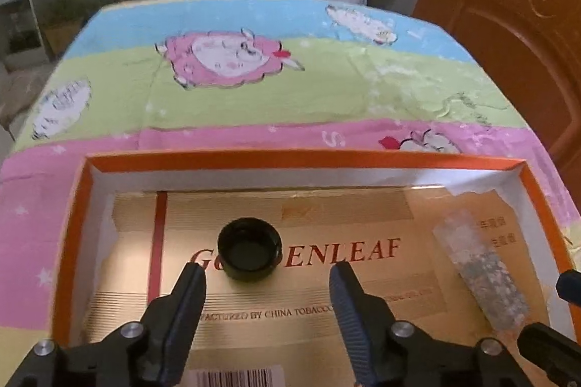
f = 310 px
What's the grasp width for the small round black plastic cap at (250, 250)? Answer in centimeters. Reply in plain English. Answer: For the small round black plastic cap at (250, 250), the width is 3.1 cm.
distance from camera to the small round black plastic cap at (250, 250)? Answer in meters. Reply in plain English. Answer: The camera sees the small round black plastic cap at (250, 250) at a depth of 0.149 m.
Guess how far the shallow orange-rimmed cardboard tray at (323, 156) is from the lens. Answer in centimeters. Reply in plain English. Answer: From where the picture was taken, the shallow orange-rimmed cardboard tray at (323, 156) is about 16.0 cm away.
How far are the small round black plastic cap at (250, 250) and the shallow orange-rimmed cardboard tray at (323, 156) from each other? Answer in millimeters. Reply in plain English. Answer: The vector from the small round black plastic cap at (250, 250) to the shallow orange-rimmed cardboard tray at (323, 156) has a length of 61 mm.
